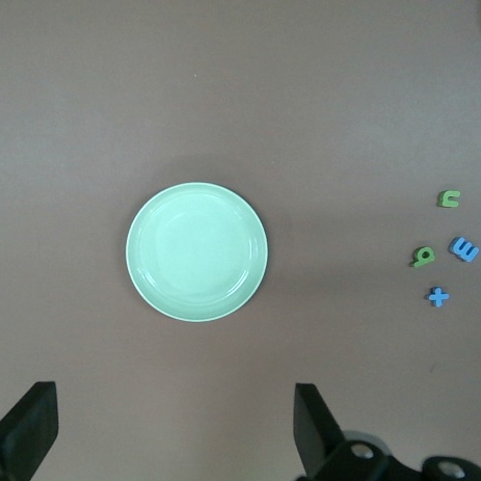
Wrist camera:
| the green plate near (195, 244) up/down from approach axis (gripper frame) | up by 4cm |
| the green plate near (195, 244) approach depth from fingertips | 43cm |
